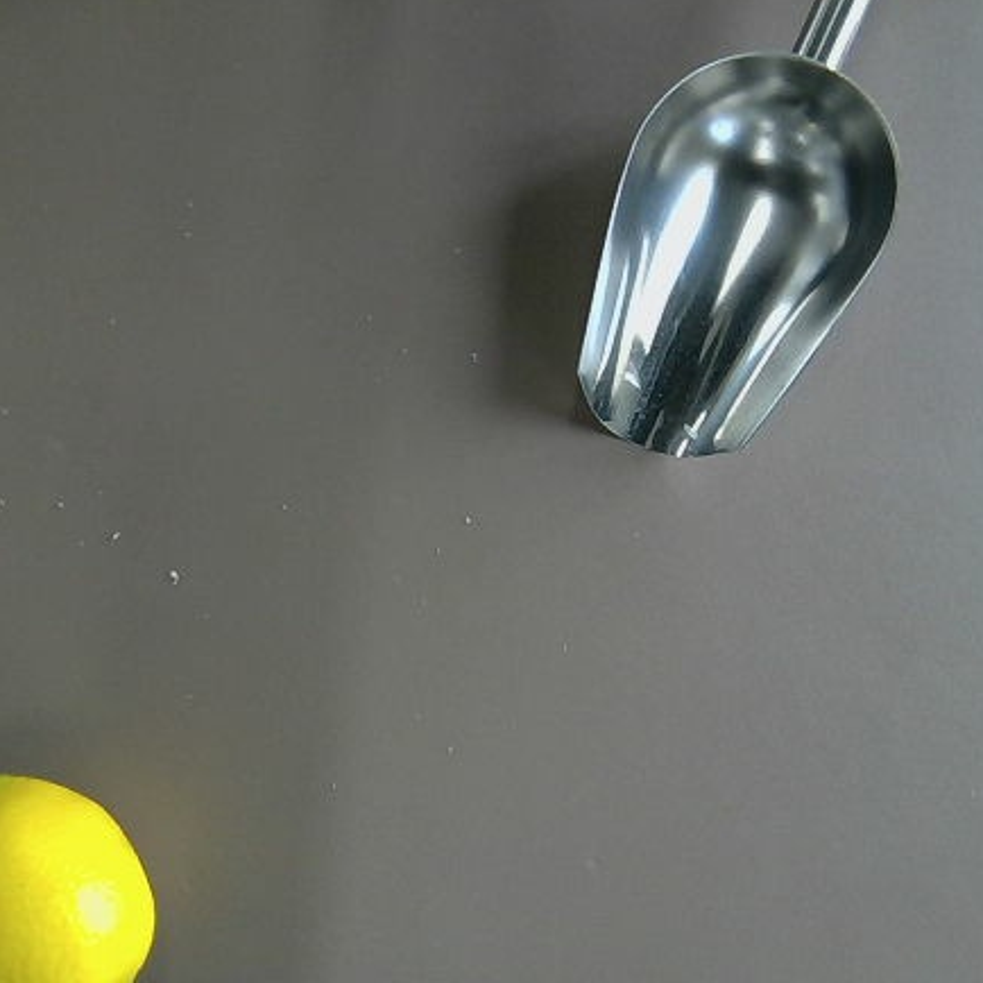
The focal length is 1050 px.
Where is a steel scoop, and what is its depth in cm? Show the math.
Position in the image: (759, 180)
Opposite edges: (640, 134), (894, 203)
Span in the image = √((894 − 640)² + (203 − 134)²) = 263 px
True span ≈ 9.4 cm
Distance from the camera = focal length × true span / span in the image = 1050 × 9.4 / 263 = 37.5 cm
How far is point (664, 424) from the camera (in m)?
0.401
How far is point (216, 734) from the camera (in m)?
0.399
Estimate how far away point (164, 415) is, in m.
0.406
